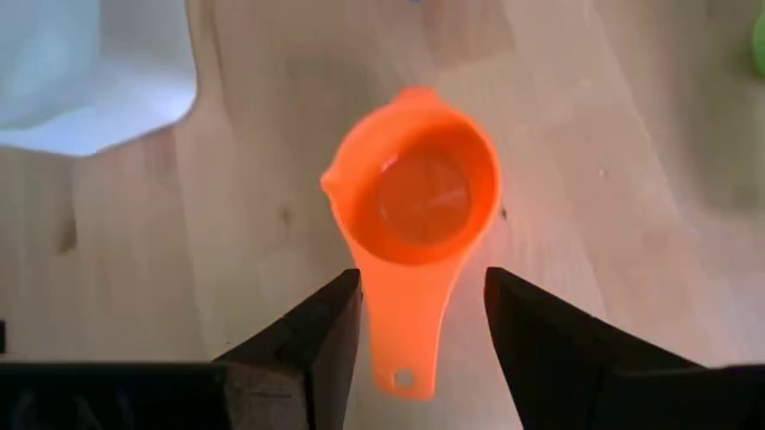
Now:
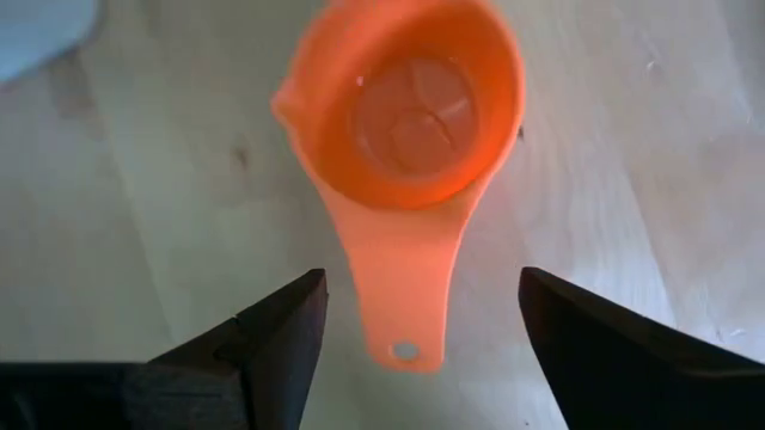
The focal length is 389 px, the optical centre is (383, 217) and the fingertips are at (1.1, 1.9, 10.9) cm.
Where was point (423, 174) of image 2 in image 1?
[427, 239]
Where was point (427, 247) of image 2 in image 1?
[426, 293]
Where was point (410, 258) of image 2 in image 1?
[412, 301]
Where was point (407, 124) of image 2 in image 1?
[416, 202]
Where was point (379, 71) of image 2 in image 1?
[398, 162]
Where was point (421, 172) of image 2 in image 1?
[425, 237]
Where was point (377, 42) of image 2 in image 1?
[399, 144]
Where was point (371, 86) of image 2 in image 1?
[391, 173]
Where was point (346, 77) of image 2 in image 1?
[374, 165]
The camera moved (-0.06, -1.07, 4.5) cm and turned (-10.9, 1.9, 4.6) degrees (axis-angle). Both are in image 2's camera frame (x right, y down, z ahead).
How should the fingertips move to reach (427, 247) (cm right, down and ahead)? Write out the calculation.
Same point in image 1: (426, 293)
Lens distortion: small
Without the rotation = (426, 293) rotated by (10.9, -1.9, -4.6) degrees = (415, 215)
Parallax in y = 215 − 247 = -32 px
Pixels from centre = 215 − 217 = -2 px
Depth = (focal length × move down − pixels from centre × move ahead) / parallax = (389 × (-1.07) − (-2) × 4.5) / (-32) = (-416.23 − (-9)) / (-32) = -407.23 / (-32) = 12.7 cm
Right of the camera = (x − centre x) × depth / focal length = (427 − 383) × 12.7 / 389 = 1.4 cm
Down from the camera = (y − centre y) × depth / focal length = (247 − 217) × 12.7 / 389 = 1.0 cm
Offset = (right, down, depth) − fingertips = (1.4, 1.0, 12.7) − (1.1, 1.9, 10.9) = (0.3, -0.9, 1.8) cm
Between the fingers? no
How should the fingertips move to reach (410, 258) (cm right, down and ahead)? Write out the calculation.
Same point in image 1: (412, 301)
Lens distortion: small
Without the rotation = (412, 301) rotated by (10.9, -1.9, -4.6) degrees = (402, 224)
Parallax in y = 224 − 258 = -34 px
Pixels from centre = 224 − 217 = 7 px
Depth = (focal length × move down − pixels from centre × move ahead) / parallax = (389 × (-1.07) − 7 × 4.5) / (-34) = (-416.23 − 31.5) / (-34) = -447.73 / (-34) = 13.2 cm
Right of the camera = (x − centre x) × depth / focal length = (410 − 383) × 13.2 / 389 = 0.9 cm
Down from the camera = (y − centre y) × depth / focal length = (258 − 217) × 13.2 / 389 = 1.4 cm
Offset = (right, down, depth) − fingertips = (0.9, 1.4, 13.2) − (1.1, 1.9, 10.9) = (-0.2, -0.5, 2.3) cm
Between the fingers? no
